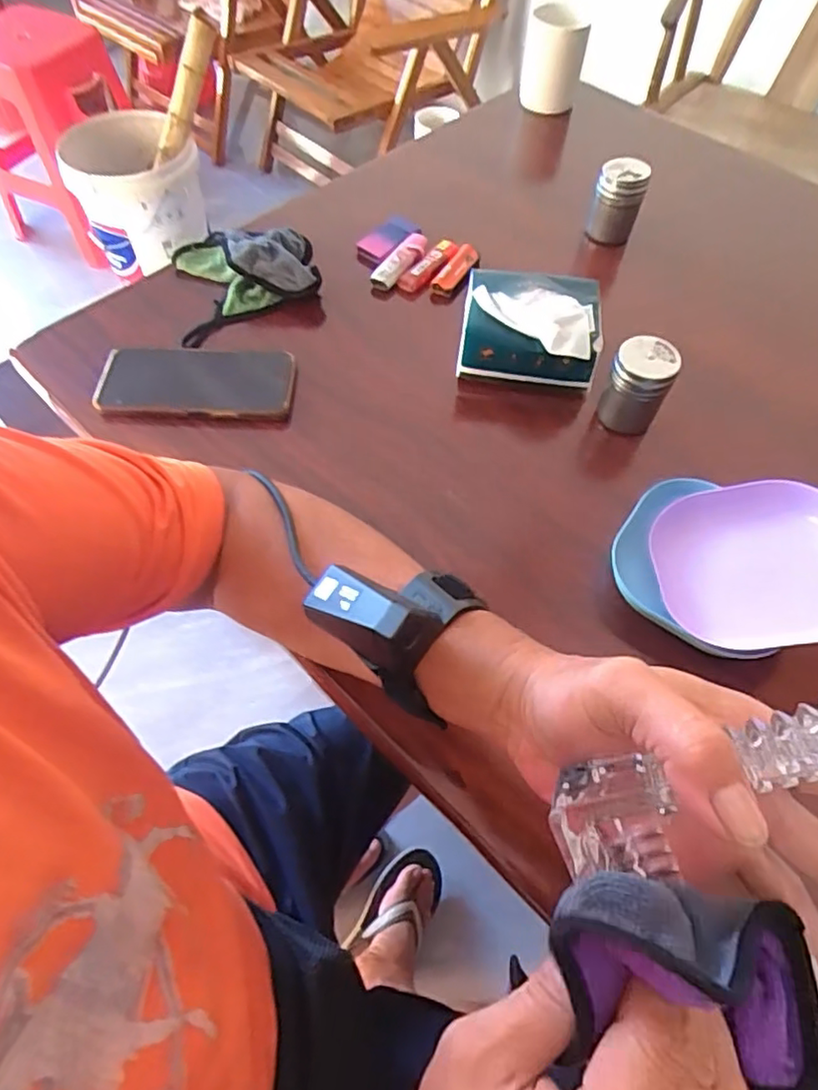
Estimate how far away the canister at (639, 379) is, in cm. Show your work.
Opposite edges: (663, 338), (614, 434)
True size parallel to the image plane ≈ 9.2 cm
Size in the image = √((663 − 614)² + (434 − 338)²) = 108 px
Focal length ≈ 610 px
Distance from the camera = focal length × true size / size in the image = 610 × 9.2 / 108 = 52.0 cm
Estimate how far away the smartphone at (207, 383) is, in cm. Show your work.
Opposite edges: (97, 382), (295, 388)
True size parallel to the image plane ≈ 17.4 cm
Size in the image = √((295 − 97)² + (388 − 382)²) = 198 px
Distance from the camera = focal length × true size / size in the image = 610 × 17.4 / 198 = 53.6 cm
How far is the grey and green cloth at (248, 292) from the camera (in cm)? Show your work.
Opposite edges: (181, 342), (321, 279)
True size parallel to the image plane ≈ 15.4 cm
Size in the image = √((321 − 181)² + (342 − 279)²) = 154 px
Distance from the camera = focal length × true size / size in the image = 610 × 15.4 / 154 = 61.0 cm
